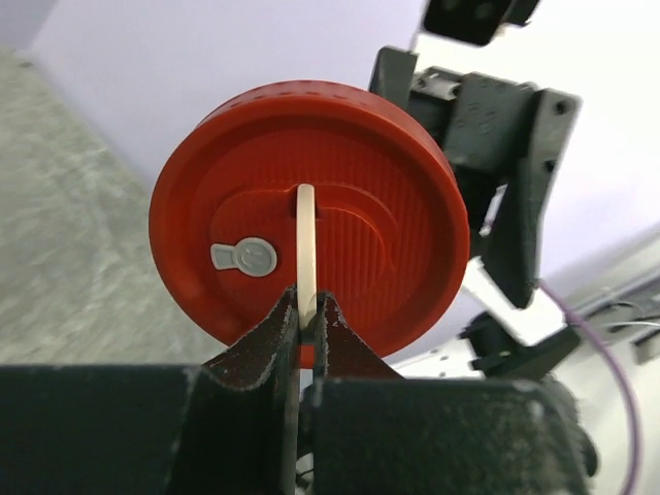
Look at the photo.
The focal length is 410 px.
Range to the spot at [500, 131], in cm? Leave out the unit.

22.3

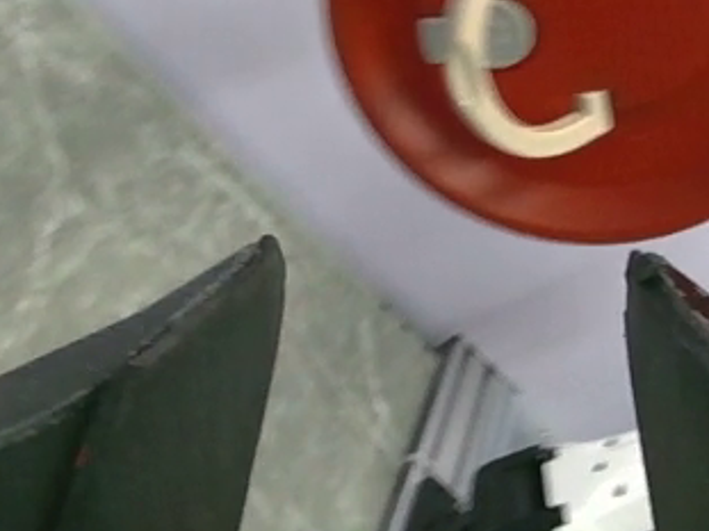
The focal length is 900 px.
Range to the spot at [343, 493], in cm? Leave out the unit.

69.3

